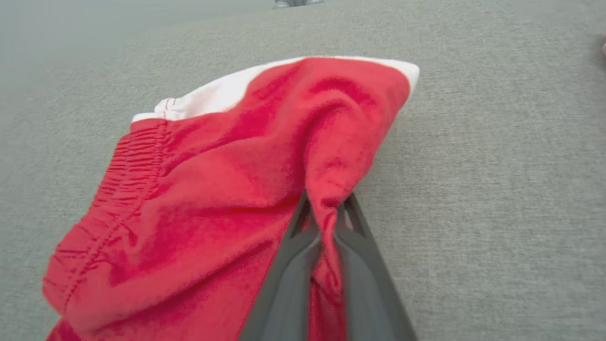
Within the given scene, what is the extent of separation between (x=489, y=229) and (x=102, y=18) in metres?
0.850

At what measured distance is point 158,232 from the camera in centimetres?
11.9

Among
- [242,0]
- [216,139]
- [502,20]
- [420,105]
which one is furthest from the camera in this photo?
[242,0]

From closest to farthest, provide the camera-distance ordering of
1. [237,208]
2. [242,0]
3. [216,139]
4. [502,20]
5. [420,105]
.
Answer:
1. [237,208]
2. [216,139]
3. [420,105]
4. [502,20]
5. [242,0]

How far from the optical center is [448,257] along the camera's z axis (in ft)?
0.442

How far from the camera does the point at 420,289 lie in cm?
13.1

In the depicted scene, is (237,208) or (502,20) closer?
(237,208)

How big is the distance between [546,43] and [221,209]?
0.794 feet

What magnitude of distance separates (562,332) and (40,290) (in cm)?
26.2

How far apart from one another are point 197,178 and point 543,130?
0.598ft

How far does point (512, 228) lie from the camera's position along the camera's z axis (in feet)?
0.444

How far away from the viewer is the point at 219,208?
0.376 ft

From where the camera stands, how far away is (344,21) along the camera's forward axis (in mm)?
264

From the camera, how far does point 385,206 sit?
15.4cm

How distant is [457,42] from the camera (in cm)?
21.6

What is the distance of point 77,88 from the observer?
0.953 ft

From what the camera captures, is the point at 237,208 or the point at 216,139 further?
the point at 216,139

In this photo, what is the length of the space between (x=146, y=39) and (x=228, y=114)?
0.257m

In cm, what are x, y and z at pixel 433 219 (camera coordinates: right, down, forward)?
(6.5, 2.4, 14.5)

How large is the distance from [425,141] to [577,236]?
8.3cm

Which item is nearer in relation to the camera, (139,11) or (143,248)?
(143,248)

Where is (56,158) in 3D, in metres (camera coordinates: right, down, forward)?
(-0.189, -0.009, 0.233)

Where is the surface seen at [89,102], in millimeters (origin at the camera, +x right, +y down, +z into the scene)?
(-189, -60, 269)
